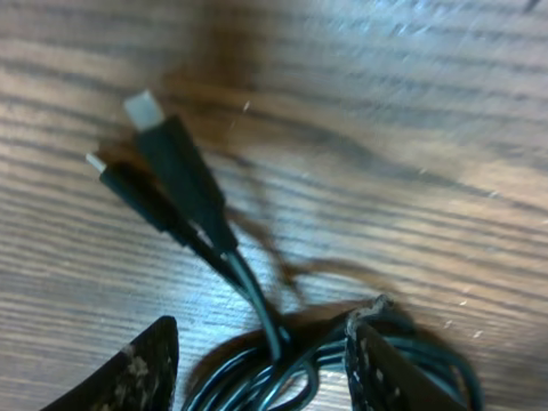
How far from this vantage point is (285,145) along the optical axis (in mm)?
106

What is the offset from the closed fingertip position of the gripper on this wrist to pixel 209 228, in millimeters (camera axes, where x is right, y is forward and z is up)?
(-15, 4, 28)

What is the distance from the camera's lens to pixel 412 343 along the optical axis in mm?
132

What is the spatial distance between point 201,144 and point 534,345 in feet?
0.465

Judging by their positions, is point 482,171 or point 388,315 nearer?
point 482,171

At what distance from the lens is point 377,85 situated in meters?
0.100

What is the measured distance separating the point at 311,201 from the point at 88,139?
6.7 centimetres

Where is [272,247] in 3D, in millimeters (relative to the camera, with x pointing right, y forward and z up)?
(-1, 120, -13)

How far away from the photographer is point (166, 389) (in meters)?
0.084

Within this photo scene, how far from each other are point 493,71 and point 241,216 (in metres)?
0.081

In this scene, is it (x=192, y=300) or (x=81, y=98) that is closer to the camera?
(x=81, y=98)

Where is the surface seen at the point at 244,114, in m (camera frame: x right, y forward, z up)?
(-0.008, 0.102, 0.025)

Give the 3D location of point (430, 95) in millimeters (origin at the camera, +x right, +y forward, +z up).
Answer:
(43, 102, 30)

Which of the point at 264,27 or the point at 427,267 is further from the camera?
the point at 427,267

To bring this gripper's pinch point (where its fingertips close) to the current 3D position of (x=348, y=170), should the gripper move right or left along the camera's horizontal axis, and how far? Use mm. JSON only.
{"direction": "right", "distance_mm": 25}

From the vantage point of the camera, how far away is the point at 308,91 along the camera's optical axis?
3.96 inches

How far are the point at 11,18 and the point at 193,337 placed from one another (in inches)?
4.34

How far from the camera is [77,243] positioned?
0.117 metres

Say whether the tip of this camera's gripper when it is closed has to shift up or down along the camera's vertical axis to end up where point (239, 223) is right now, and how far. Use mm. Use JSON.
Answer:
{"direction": "up", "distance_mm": 29}

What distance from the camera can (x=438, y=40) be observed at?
0.316ft

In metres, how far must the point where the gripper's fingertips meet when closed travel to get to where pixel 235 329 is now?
0.041

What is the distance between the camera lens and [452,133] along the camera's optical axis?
0.348 ft

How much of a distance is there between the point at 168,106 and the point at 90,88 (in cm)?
2.1

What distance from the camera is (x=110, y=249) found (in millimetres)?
119

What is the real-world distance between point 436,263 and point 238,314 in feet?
0.229
